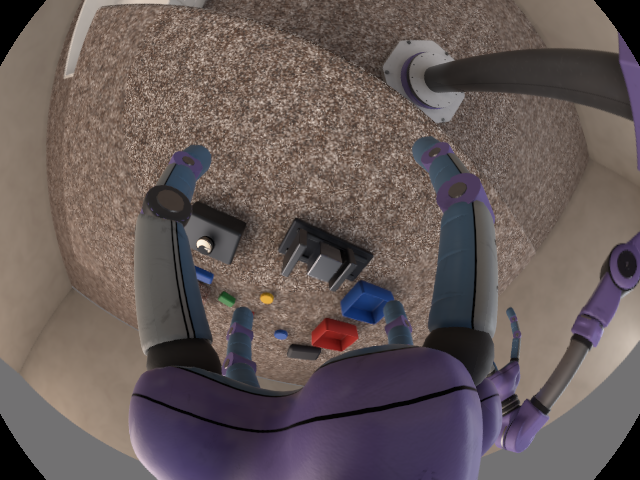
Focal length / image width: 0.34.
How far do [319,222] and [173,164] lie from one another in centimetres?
42.3

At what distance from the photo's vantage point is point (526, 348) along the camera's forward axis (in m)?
1.37

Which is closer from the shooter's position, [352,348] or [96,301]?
[352,348]

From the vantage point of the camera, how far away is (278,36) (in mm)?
283

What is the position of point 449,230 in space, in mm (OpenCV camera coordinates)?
(46, -3, 68)

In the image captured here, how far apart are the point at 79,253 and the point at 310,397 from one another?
3.661 feet

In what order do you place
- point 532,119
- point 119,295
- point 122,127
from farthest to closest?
point 119,295 → point 532,119 → point 122,127

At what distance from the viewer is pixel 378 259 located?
573 millimetres

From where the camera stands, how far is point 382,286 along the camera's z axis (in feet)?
2.07

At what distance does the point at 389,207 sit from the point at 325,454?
20.12 inches

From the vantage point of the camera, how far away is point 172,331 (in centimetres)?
4.5

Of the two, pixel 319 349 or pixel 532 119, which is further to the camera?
pixel 532 119

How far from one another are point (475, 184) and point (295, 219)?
42.2cm

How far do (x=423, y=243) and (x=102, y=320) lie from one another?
12.219ft

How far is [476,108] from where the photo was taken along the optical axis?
0.97 meters

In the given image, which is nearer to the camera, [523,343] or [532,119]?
[532,119]

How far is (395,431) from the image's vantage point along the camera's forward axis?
19mm

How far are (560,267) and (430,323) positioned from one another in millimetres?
2854

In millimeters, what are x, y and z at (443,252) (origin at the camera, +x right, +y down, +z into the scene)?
(42, 4, 66)

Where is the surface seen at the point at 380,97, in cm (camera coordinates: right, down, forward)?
(12.0, -28.2, 35.9)

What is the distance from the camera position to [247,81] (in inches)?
13.01

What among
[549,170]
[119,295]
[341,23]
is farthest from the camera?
[119,295]

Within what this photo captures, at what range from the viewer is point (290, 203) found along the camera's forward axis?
47.7cm
